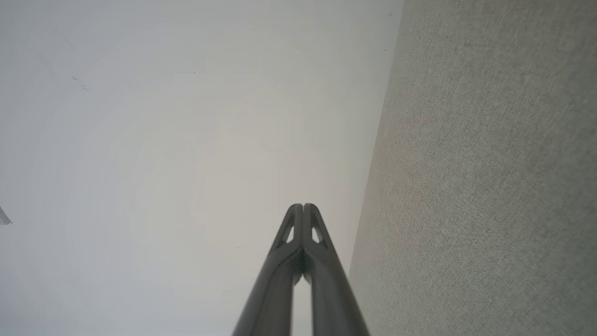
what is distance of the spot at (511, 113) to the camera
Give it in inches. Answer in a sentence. Seen from the camera, the spot at (511, 113) lies at a depth of 5.5 in.
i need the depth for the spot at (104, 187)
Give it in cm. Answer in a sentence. In this image, the depth of the spot at (104, 187) is roughly 69.2 cm.
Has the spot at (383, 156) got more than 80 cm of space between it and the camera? No
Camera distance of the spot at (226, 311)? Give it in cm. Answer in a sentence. In this image, the depth of the spot at (226, 311) is roughly 96.8 cm.
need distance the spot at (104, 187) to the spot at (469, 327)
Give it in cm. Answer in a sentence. A straight line from the spot at (104, 187) to the spot at (469, 327) would be 85.6 cm long.
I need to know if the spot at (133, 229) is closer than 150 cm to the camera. Yes
